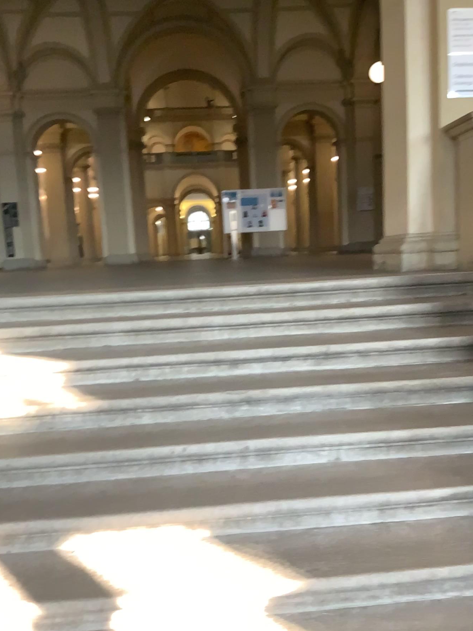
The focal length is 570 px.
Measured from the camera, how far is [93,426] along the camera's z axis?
8.78 feet

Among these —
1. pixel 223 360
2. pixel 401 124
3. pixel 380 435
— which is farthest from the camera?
pixel 401 124

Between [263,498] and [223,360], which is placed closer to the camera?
[263,498]

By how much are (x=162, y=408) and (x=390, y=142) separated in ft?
9.84

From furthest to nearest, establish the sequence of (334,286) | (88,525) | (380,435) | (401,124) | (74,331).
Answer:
(401,124)
(334,286)
(74,331)
(380,435)
(88,525)

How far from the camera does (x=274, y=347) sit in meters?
3.18

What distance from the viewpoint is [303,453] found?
2507mm

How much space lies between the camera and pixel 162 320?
345 cm

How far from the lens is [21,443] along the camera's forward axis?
2.61 metres

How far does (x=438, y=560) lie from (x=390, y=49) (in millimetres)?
3716

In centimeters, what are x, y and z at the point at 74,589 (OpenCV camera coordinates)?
(-55, 93, 193)

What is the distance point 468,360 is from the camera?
3052 millimetres

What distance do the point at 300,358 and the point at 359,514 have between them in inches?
40.3

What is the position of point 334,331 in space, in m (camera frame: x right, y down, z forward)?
(0.57, 0.09, 3.29)

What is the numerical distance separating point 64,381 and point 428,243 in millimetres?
2800

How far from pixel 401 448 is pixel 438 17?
3.20m

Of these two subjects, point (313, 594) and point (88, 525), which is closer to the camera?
point (313, 594)

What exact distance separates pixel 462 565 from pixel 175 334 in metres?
1.93

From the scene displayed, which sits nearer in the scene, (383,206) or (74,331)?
(74,331)

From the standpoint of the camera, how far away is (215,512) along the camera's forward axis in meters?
2.23

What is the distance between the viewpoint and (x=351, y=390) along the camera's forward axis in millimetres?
2856

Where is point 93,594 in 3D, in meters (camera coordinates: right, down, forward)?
(-0.48, 0.94, 1.91)

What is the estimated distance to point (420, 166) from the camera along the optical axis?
167 inches
